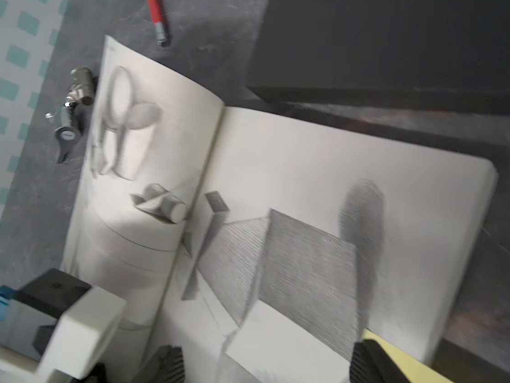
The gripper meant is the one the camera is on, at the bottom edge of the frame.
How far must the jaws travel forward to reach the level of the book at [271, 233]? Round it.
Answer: 4 inches.
